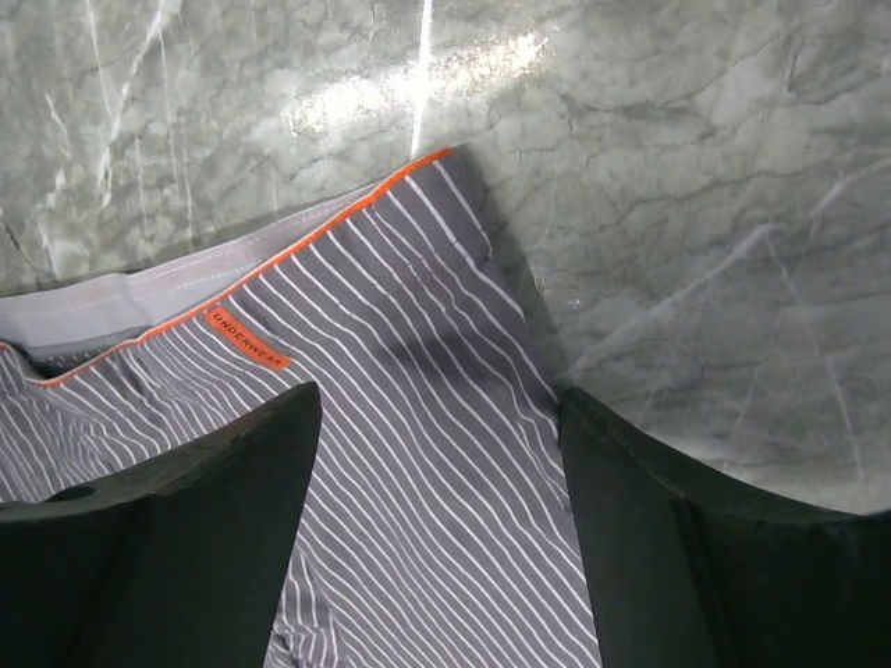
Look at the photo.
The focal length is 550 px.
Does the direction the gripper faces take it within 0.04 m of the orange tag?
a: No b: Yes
a
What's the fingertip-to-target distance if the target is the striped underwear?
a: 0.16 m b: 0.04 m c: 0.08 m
c
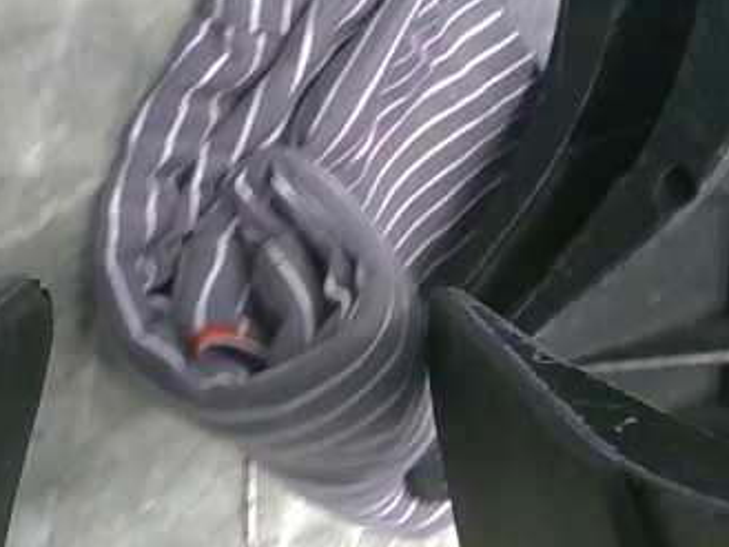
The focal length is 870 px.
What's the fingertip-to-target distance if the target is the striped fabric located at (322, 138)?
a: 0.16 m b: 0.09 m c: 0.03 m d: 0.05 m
d
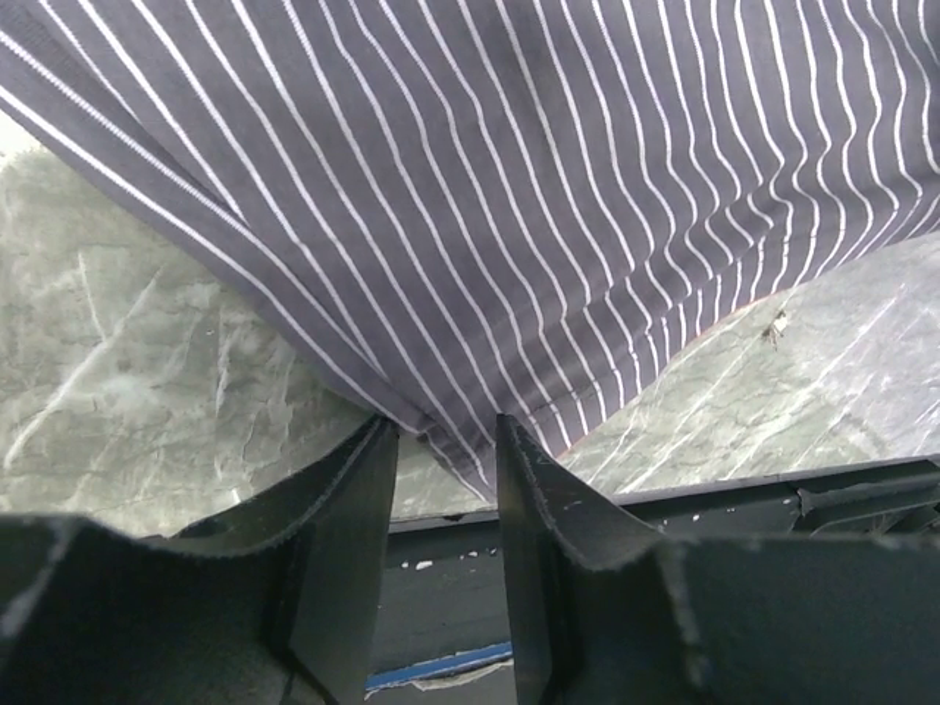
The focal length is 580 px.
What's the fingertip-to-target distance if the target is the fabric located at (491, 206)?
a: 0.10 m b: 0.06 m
b
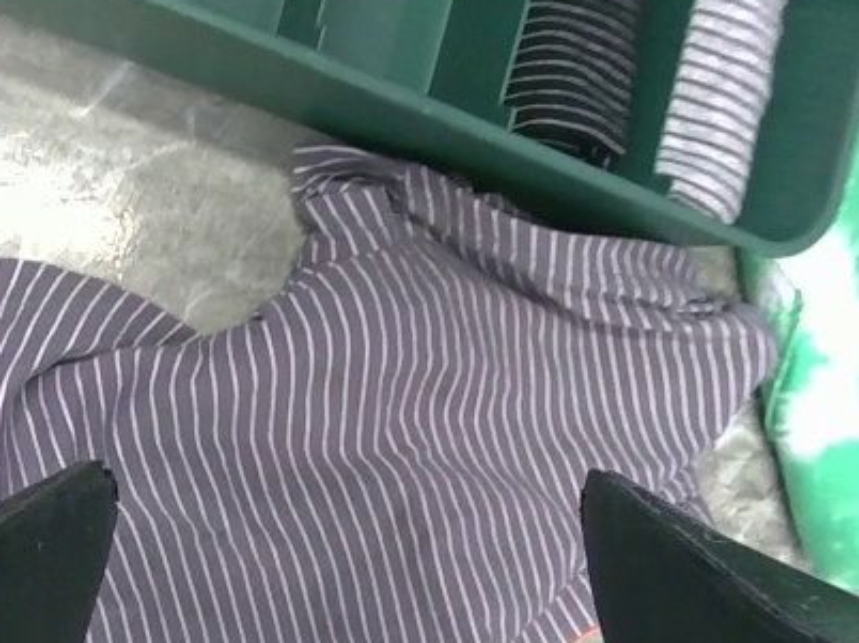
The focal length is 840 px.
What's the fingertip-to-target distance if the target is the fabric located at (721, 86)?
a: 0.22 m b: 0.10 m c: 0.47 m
a
